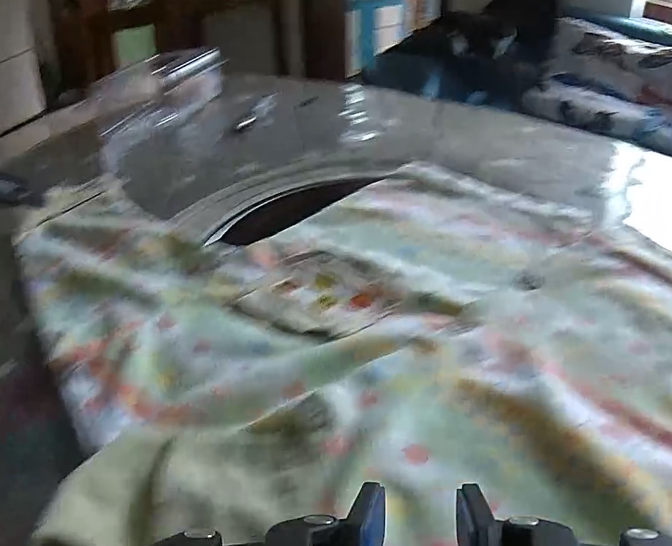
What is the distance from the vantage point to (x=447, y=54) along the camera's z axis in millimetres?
1486

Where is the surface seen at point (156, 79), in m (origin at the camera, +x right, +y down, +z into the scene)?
(-0.216, -0.234, 0.596)

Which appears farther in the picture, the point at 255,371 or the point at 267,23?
the point at 267,23

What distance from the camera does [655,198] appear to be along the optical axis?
0.404 meters

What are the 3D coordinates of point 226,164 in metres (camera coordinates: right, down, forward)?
(-0.104, -0.103, 0.501)

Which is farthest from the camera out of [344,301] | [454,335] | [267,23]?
[267,23]

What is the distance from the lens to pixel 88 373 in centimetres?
25.8

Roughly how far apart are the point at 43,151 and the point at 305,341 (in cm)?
58.3

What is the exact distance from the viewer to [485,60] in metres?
1.467

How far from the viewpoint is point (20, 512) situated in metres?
0.197

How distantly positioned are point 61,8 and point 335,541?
526.9cm

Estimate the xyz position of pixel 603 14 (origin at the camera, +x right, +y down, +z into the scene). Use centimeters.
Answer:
(95.4, -103.6, 172.9)

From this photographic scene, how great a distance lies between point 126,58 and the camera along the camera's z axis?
4125 millimetres

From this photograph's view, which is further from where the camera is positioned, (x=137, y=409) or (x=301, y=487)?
(x=137, y=409)

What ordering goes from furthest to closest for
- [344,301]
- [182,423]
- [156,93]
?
[156,93] → [344,301] → [182,423]

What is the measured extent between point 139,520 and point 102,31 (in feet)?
10.699

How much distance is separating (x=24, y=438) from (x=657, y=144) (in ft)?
5.590

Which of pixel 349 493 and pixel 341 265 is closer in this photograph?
pixel 349 493

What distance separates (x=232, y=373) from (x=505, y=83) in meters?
1.655

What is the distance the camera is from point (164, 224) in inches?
16.05

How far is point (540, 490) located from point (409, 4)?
157.08 inches

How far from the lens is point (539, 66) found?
174.8 centimetres

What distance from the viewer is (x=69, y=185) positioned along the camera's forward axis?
1.705 feet
